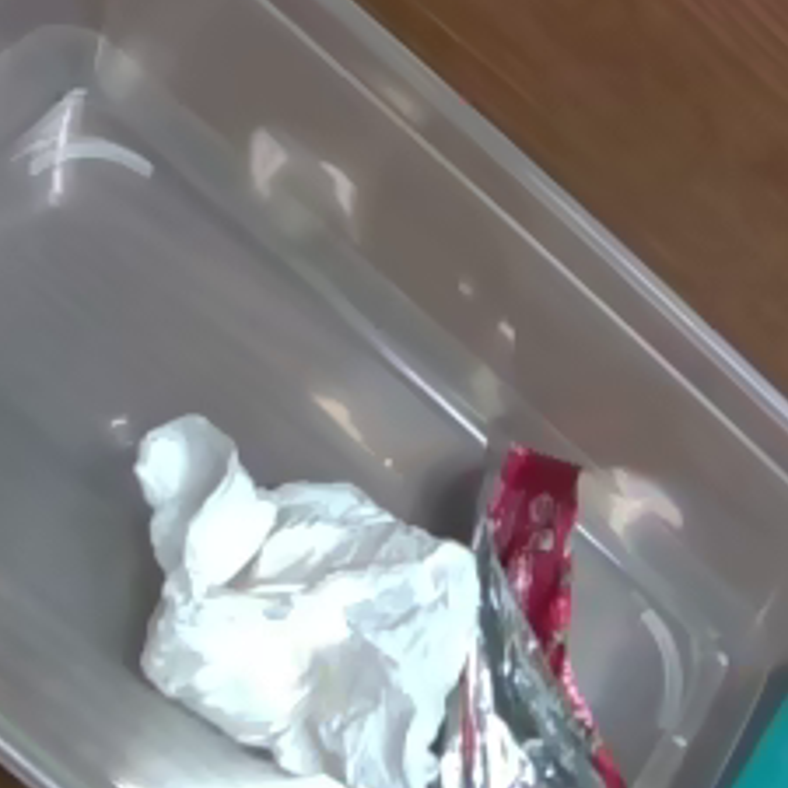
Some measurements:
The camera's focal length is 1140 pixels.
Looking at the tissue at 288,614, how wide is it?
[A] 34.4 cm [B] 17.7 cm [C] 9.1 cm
C
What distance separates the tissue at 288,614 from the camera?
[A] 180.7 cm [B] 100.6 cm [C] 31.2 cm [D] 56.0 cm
C
